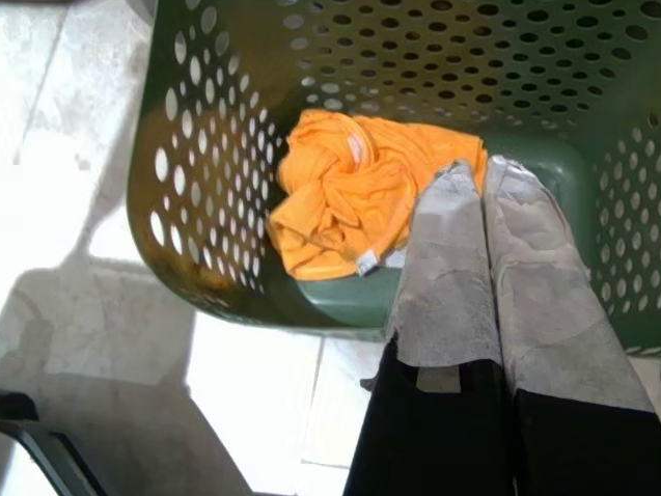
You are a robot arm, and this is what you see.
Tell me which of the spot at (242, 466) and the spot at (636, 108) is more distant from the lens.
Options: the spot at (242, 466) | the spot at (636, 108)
the spot at (242, 466)
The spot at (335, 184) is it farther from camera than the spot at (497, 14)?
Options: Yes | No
Yes
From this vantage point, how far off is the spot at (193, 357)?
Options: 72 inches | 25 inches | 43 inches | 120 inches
25 inches
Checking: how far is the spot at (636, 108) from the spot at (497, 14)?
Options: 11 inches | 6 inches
6 inches
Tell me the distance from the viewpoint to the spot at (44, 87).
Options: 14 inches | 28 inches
28 inches
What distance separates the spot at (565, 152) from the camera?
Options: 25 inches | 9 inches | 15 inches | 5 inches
25 inches
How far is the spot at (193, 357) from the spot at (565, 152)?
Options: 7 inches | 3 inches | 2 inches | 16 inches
16 inches
